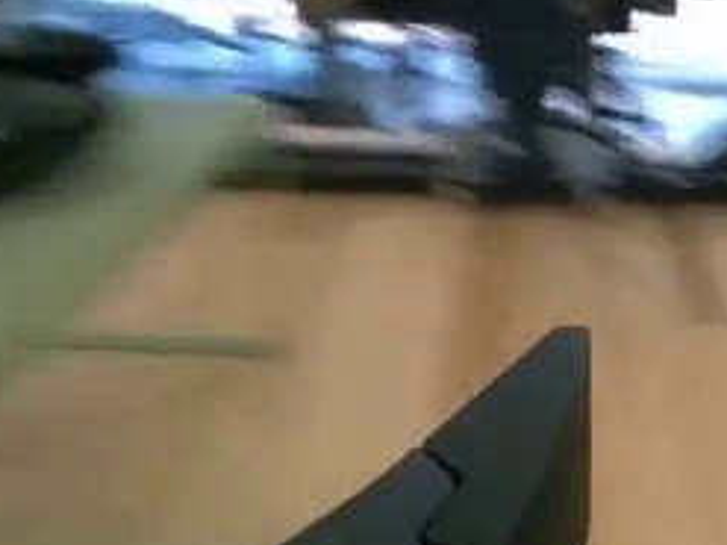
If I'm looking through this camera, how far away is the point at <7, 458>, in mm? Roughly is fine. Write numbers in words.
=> Four hundred sixty-three millimetres.
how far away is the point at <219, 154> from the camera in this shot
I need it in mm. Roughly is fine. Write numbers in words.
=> Four hundred seventeen millimetres.
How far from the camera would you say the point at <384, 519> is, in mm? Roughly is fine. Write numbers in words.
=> Sixty-six millimetres.
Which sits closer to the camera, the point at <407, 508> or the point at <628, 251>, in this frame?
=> The point at <407, 508>.
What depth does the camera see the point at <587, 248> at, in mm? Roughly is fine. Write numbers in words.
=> Six hundred fifty-three millimetres.
